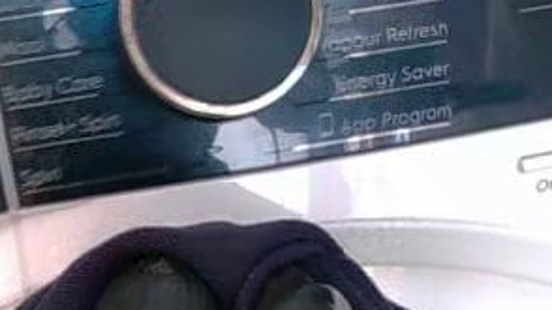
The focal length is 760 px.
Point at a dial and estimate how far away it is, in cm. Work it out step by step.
Pixel: (220, 10)
Edge pixels: (119, 13), (320, 13)
Apparent size = 320 - 119 = 201 px
Actual size ≈ 5.4 cm
Depth = focal length · actual size / apparent size = 760 · 5.4 / 201 = 20.4 cm
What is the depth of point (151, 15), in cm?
20.1
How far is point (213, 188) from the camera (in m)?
0.22
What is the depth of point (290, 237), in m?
0.10
